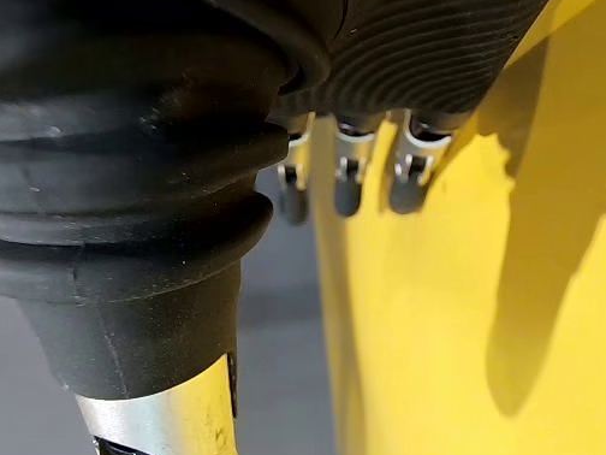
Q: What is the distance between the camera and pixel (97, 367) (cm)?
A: The depth at pixel (97, 367) is 6.4 cm.
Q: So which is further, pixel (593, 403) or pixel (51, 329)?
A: Between pixel (593, 403) and pixel (51, 329), the object deeper in the scene is pixel (593, 403).
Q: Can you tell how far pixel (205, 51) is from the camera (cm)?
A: The camera is separated from pixel (205, 51) by 4.8 cm.
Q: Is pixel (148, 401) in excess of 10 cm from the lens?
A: nope
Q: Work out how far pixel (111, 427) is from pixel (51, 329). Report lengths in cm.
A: A straight line from pixel (111, 427) to pixel (51, 329) would be 2.7 cm long.
